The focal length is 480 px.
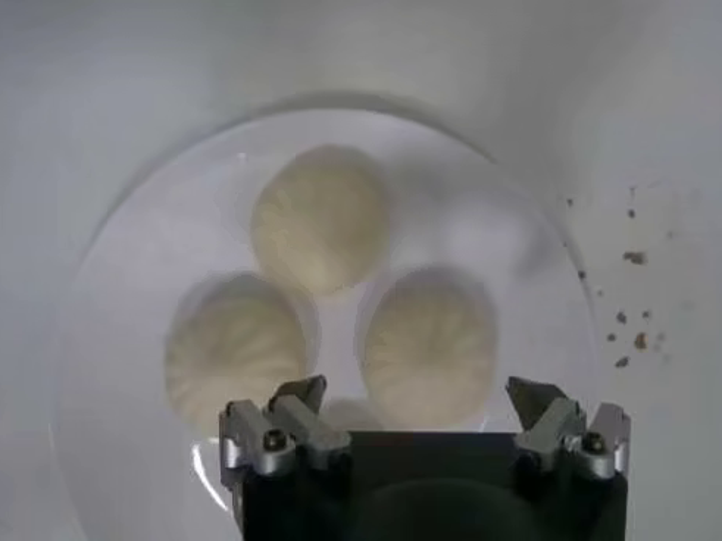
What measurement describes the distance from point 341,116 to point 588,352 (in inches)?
8.30

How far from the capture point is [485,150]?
0.311 meters

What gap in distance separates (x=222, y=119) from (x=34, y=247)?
5.45 inches

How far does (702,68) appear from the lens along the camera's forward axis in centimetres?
31.5

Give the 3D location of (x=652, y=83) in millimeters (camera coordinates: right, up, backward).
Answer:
(199, 128, -314)

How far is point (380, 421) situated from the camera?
0.982ft

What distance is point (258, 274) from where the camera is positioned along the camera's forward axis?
30.3cm

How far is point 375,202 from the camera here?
30.1cm

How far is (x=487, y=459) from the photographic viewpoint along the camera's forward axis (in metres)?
0.150

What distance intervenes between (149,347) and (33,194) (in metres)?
0.120

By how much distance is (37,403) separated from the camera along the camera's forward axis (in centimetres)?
30.1

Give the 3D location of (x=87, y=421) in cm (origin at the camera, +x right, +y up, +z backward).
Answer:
(-15.8, -8.7, -28.8)

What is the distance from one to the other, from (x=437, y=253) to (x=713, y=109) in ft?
0.719

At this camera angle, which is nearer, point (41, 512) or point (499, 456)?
point (499, 456)

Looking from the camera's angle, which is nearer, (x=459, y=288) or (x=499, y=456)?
(x=499, y=456)

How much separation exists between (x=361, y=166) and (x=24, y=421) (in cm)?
25.3

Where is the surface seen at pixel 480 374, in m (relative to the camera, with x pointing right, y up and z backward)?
(0.076, -0.066, -0.301)

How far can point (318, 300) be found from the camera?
0.303 m

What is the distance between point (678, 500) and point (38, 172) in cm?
45.7

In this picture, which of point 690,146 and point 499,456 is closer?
point 499,456

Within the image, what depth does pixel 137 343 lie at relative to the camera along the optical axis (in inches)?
11.62
